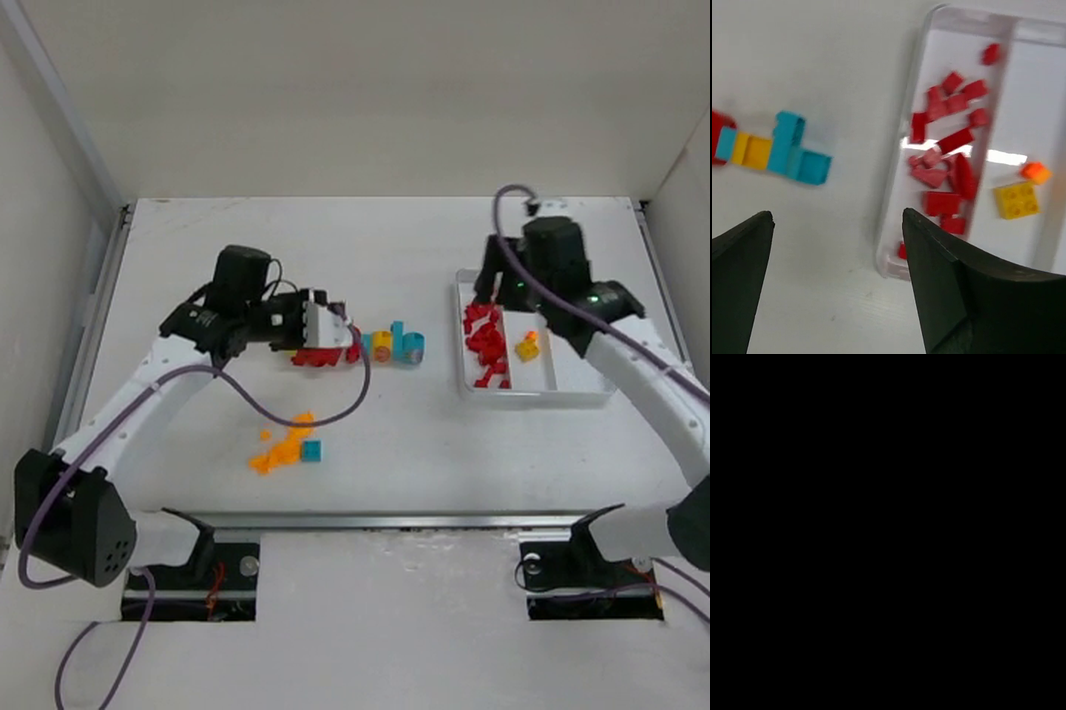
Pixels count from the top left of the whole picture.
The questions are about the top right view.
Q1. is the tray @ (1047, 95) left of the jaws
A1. nope

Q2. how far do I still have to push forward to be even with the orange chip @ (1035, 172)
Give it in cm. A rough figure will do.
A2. 11cm

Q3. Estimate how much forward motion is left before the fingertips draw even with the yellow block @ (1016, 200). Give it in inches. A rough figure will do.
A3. 3in

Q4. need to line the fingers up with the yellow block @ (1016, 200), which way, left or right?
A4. right

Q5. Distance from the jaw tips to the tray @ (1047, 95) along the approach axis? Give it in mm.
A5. 174mm

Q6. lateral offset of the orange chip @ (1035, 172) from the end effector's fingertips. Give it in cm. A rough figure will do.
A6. 19cm right

